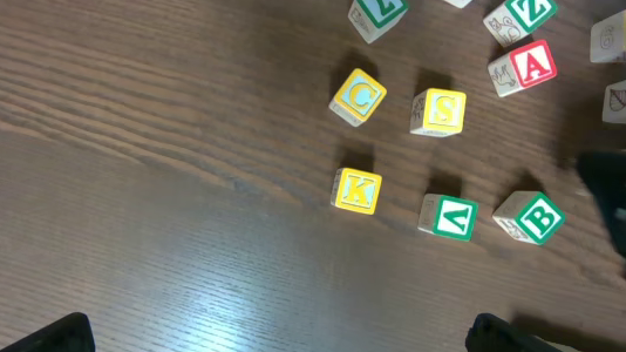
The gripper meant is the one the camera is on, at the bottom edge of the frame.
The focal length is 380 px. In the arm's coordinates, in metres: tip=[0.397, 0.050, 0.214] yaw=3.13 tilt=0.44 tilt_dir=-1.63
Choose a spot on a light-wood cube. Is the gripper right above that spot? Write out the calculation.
Light-wood cube: at (619, 42)
Going straight down, the gripper lands at: (271, 237)
Offset right in the picture ≈ 0.262 m
Offset up in the picture ≈ 0.151 m
Picture right, in the arm's axes = (cos(yaw), sin(yaw)) = (cos(3.13), sin(3.13)) = (-1.000, 0.012)
Picture up, in the arm's axes = (-sin(yaw), cos(yaw)) = (-0.012, -1.000)
Move = offset right × picture right + offset up × picture up = 0.262 × (-1.000, 0.012) + 0.151 × (-0.012, -1.000) = (-0.264, -0.148) m
New position = tip + move = (0.397, 0.050) + (-0.264, -0.148) = (0.133, -0.098) m
Length of the move = √((-0.264)² + (-0.148)²) = 0.303 m
Lined up (within 0.02 m)? 0.303 ≥ 0.02, so no
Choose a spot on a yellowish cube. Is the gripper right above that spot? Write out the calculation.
Yellowish cube: at (356, 188)
Going straight down, the gripper lands at: (271, 237)
Offset right in the picture ≈ 0.064 m
Offset up in the picture ≈ 0.040 m
Picture right, in the arm's axes = (cos(yaw), sin(yaw)) = (cos(3.13), sin(3.13)) = (-1.000, 0.012)
Picture up, in the arm's axes = (-sin(yaw), cos(yaw)) = (-0.012, -1.000)
Move = offset right × picture right + offset up × picture up = 0.064 × (-1.000, 0.012) + 0.040 × (-0.012, -1.000) = (-0.064, -0.039) m
New position = tip + move = (0.397, 0.050) + (-0.064, -0.039) = (0.333, 0.011) m
Length of the move = √((-0.064)² + (-0.039)²) = 0.075 m
Lined up (within 0.02 m)? 0.075 ≥ 0.02, so no
